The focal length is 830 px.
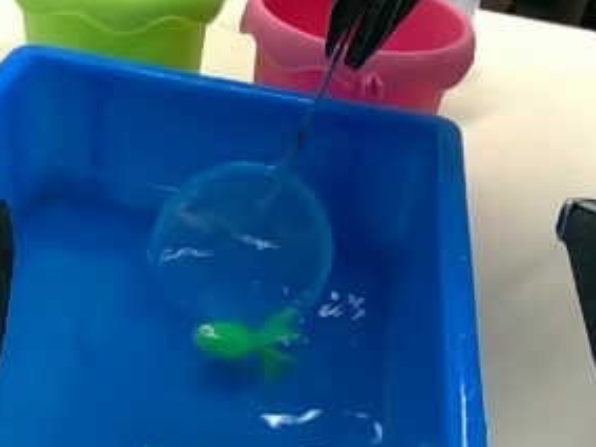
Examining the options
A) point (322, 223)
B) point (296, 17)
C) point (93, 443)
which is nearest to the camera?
point (93, 443)

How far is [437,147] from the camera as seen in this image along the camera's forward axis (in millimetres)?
319

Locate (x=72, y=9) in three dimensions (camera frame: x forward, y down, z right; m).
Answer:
(0.382, -0.100, -0.105)

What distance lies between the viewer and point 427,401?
231mm

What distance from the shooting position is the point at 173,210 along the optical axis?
349mm

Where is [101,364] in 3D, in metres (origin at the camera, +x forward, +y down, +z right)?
(0.292, 0.051, -0.071)

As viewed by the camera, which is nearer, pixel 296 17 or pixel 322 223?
pixel 322 223

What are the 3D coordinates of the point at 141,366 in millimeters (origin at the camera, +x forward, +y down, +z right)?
(293, 51, -57)

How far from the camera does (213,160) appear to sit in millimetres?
353

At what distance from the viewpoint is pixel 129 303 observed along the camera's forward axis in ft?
1.054

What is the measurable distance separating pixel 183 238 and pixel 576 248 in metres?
0.260

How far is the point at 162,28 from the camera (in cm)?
39.0

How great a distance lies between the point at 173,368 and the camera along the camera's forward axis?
0.294m

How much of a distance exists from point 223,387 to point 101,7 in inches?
7.55

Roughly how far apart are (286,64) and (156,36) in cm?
6.7

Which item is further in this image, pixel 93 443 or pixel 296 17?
pixel 296 17

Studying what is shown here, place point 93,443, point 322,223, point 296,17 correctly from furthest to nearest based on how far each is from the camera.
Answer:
point 296,17
point 322,223
point 93,443

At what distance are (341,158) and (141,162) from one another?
0.289ft

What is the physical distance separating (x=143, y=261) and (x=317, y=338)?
3.22 inches

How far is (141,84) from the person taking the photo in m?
0.344

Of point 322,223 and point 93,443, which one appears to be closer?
point 93,443

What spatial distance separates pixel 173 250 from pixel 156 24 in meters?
0.114

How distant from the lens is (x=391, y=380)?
0.294m
